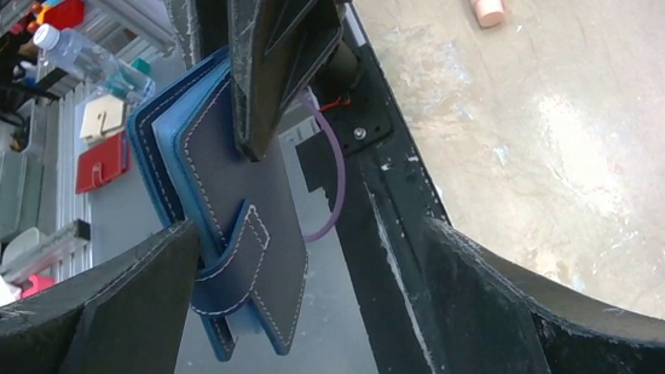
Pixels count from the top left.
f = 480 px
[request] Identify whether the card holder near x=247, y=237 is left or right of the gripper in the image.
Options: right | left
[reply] left
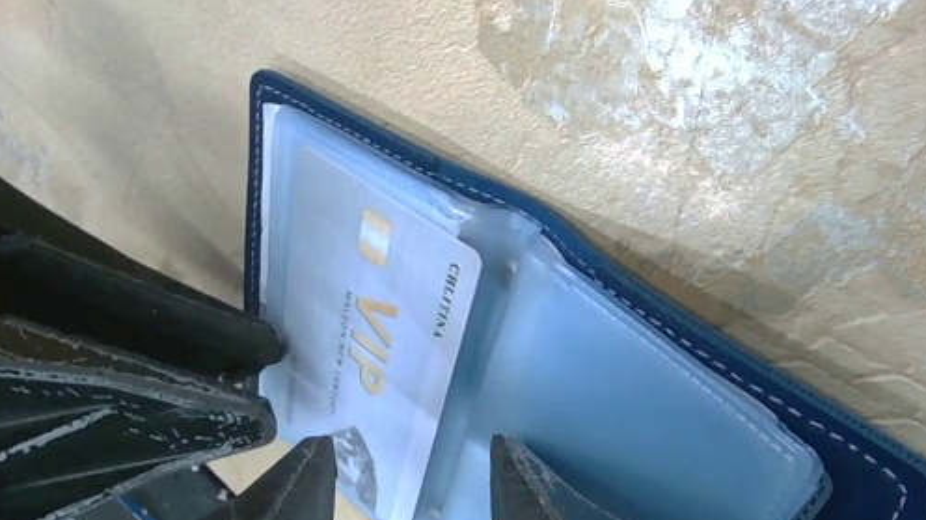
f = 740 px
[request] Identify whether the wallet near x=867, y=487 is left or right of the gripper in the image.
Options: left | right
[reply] right
